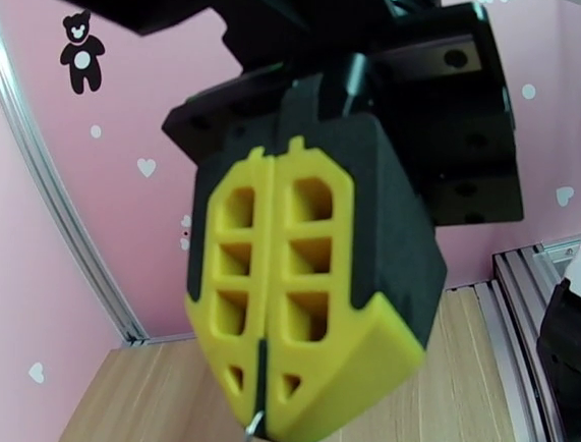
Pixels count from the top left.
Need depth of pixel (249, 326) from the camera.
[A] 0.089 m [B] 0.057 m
[A]
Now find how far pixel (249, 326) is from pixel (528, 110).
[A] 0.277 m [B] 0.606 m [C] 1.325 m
[B]
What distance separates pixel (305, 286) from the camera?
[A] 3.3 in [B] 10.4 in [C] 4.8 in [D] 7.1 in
[A]
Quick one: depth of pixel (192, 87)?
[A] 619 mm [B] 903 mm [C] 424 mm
[A]
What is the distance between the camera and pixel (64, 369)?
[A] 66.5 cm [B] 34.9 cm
[A]
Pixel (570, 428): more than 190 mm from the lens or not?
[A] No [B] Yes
[B]
